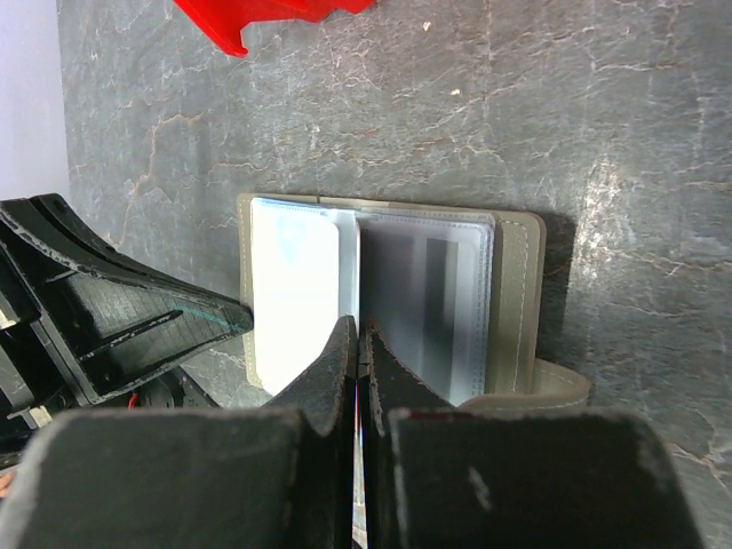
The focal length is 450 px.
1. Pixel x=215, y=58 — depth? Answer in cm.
24.8
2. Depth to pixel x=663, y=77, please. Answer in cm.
10.4
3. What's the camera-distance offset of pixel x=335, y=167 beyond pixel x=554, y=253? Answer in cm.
6.1
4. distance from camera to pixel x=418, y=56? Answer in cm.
15.2
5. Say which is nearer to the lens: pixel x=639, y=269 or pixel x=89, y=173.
pixel x=639, y=269
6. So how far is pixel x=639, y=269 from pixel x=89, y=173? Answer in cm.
50.4
